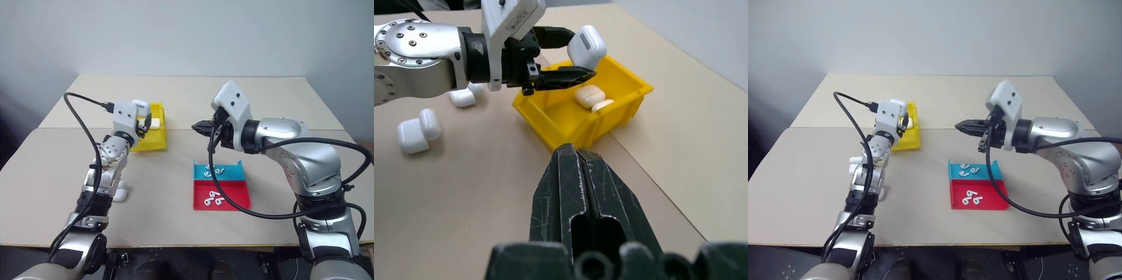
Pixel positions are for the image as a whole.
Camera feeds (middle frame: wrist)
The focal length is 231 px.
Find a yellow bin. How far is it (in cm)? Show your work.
Position in the image: (608, 93)
Edges: (532, 129), (646, 81)
Apparent size = √((646 − 532)² + (129 − 81)²) = 124 px
Actual size ≈ 19.1 cm
Depth = focal length × actual size / apparent size = 231 × 19.1 / 124 = 35.6 cm
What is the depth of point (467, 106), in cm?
36.1
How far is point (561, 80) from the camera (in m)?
0.257
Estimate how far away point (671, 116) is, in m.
0.428
